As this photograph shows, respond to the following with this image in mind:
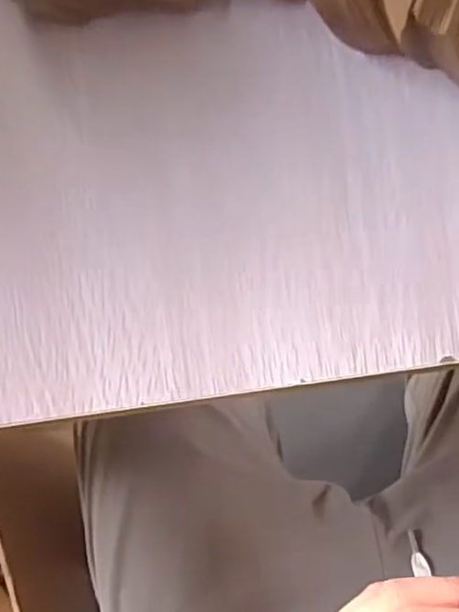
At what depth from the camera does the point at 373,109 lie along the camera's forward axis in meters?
0.315

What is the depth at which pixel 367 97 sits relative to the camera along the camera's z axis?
0.316 m

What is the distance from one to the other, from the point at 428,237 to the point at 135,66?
0.495ft

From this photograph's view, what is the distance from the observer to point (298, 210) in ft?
1.007

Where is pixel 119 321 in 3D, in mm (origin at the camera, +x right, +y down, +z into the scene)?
(-47, 9, 303)

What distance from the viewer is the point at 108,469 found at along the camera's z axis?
19.17 inches

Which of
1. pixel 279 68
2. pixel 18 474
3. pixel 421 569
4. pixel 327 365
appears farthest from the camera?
pixel 18 474

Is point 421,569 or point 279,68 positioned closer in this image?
point 279,68

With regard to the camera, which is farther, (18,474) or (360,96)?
(18,474)

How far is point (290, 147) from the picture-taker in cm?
31.3

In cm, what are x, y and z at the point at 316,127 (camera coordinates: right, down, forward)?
(4.1, -7.8, 31.5)

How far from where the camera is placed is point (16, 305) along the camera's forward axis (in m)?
0.309

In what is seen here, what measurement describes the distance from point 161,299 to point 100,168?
0.212 feet

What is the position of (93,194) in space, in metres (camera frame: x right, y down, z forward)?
(-0.058, -0.046, 0.319)

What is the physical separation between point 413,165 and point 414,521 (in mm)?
293

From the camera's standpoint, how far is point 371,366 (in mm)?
288

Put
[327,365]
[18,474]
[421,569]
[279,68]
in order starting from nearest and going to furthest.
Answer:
[327,365], [279,68], [421,569], [18,474]

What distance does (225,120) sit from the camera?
1.045 feet

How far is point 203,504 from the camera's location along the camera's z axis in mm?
452

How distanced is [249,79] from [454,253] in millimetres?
121

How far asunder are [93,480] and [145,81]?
29.1 cm

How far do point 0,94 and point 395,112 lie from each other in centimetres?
17.7

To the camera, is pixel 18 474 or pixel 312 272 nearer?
pixel 312 272
